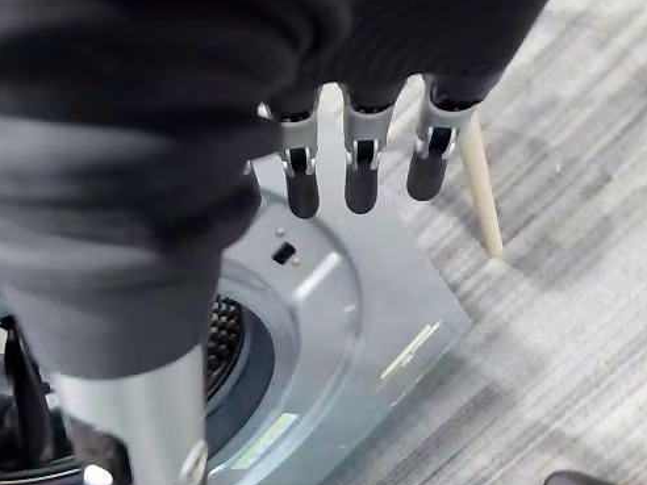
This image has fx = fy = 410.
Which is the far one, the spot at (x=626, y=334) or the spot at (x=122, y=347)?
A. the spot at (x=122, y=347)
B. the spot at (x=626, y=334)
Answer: B
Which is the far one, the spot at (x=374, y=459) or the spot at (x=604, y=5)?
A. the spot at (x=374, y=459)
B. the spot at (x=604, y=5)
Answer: B
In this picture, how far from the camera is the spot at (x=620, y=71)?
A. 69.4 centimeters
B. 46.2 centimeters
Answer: A
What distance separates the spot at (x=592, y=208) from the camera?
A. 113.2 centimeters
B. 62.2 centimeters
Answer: B
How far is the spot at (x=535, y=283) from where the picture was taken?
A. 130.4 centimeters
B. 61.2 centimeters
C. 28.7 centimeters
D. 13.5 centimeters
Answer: B
